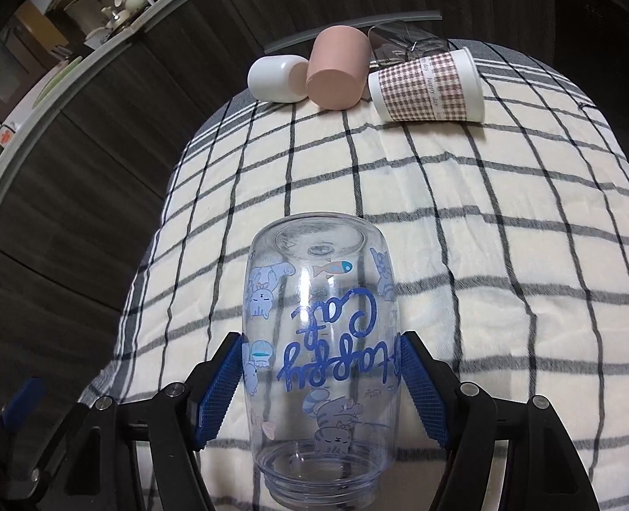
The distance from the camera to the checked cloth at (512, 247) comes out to 140 mm.
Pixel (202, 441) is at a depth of 61 mm.
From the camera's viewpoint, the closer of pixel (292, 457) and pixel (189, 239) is pixel (292, 457).
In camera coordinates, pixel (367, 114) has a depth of 244 mm.
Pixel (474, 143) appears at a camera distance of 184 mm.
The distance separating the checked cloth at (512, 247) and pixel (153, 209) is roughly 931 mm.
